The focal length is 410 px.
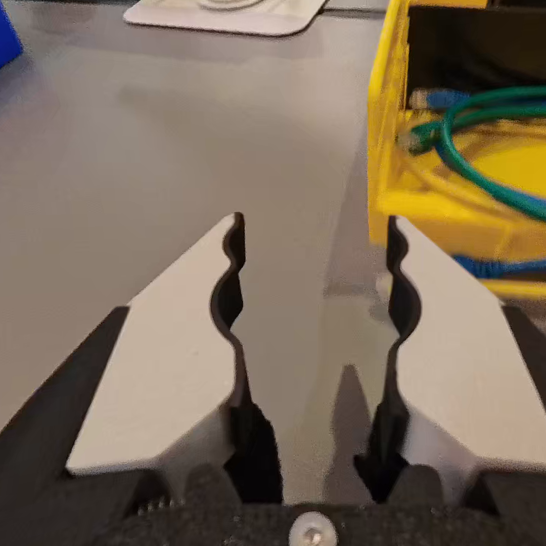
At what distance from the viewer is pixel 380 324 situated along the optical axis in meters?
0.207

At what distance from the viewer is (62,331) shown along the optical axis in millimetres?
237

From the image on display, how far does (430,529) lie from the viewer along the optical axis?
49 mm

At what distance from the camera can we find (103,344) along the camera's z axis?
0.088 m

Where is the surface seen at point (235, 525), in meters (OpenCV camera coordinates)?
(-0.004, 0.031, 0.053)

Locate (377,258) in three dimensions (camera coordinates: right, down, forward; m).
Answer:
(0.064, -0.009, 0.232)

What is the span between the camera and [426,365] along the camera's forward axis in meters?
0.075

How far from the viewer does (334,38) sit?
404 millimetres

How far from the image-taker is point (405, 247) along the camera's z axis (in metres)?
0.111

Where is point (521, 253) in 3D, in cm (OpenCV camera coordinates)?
(11.7, -0.9, 17.6)

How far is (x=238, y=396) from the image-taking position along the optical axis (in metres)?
0.074

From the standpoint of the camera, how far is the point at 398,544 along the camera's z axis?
0.049m
